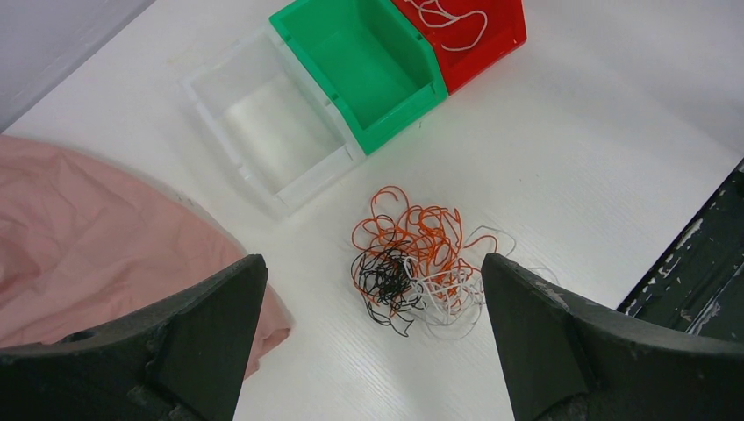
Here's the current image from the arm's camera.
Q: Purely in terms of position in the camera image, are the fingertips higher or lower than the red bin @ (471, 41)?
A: Lower.
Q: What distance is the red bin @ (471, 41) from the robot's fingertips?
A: About 16.5 inches.
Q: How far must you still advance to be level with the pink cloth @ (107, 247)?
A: About 6.0 inches.
